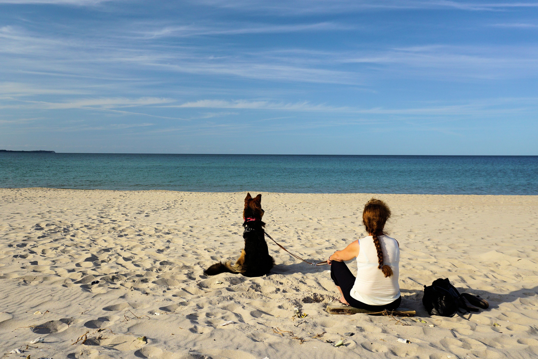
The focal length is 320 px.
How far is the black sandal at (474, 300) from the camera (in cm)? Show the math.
Opposite edges: (461, 294), (488, 306)
Physical size ~ 34.5 cm
Size in the image = sqrt((488 - 461)**2 + (306 - 294)**2) = 30 px
Distance = focal length * physical size / size in the image = 320 * 34.5 / 30 = 368.0 cm
